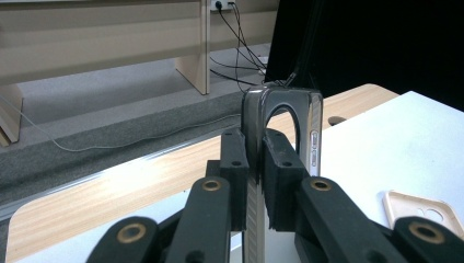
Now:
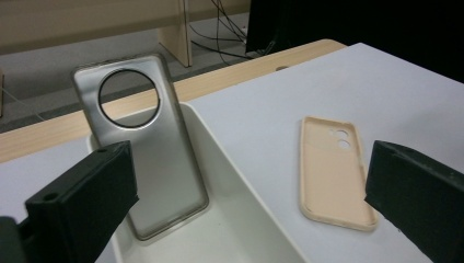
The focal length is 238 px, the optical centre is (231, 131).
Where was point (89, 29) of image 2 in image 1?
[112, 57]
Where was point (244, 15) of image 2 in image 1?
[262, 46]
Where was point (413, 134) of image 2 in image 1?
out of view
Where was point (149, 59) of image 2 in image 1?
hidden
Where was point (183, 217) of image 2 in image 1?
out of view
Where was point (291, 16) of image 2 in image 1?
[314, 50]
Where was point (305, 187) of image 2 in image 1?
out of view
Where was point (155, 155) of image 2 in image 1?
out of view
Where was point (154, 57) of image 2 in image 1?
hidden
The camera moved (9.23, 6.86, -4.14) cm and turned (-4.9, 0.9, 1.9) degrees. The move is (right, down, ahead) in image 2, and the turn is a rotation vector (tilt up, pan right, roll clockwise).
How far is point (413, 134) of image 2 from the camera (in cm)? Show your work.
In image 1: out of view, so can't triangulate
Estimated depth ≈ 36.3 cm
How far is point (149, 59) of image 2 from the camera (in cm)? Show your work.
In image 1: hidden, so can't triangulate
Estimated depth ≈ 21.7 cm
